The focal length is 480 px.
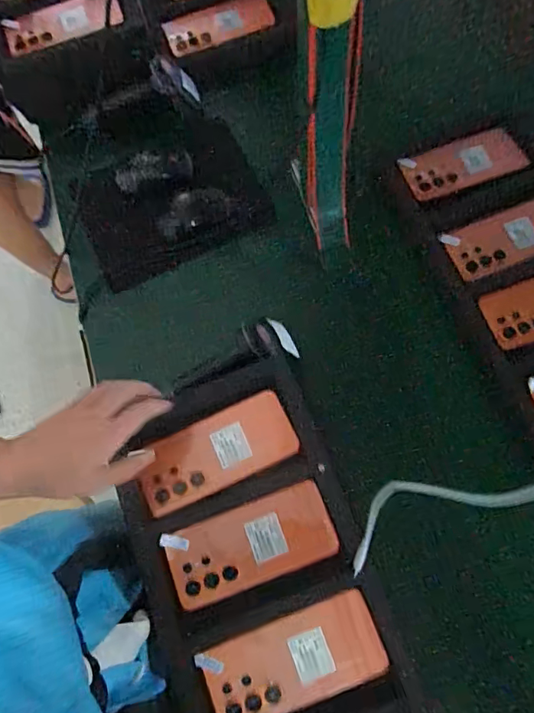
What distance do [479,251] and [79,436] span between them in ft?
1.760

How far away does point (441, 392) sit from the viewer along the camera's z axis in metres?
0.580

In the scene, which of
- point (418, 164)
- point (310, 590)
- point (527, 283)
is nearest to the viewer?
point (310, 590)

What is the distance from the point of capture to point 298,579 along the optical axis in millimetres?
464

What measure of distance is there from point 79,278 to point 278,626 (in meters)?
0.505

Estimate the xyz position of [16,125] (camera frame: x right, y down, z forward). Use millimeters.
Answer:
(-454, -415, 935)

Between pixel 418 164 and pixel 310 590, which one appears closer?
pixel 310 590

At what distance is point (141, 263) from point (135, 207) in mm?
81

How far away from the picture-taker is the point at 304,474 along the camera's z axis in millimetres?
490

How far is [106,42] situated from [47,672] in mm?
771

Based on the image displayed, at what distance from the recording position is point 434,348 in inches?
23.85

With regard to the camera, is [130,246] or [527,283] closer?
[527,283]

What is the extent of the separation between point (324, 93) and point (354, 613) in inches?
21.61

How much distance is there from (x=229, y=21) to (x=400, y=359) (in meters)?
0.601

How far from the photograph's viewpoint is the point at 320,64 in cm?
52.9

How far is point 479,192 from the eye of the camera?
0.664 m

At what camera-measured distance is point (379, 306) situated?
638 mm

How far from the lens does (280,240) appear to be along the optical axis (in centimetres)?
67.6

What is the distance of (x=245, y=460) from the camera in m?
0.503

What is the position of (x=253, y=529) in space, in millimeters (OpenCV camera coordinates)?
(-14, 178, 485)

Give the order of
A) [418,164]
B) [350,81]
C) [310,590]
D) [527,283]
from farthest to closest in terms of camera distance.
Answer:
[418,164]
[527,283]
[350,81]
[310,590]

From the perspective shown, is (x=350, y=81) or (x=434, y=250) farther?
(x=434, y=250)

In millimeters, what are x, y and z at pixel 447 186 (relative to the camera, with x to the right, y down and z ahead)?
(247, -230, 679)
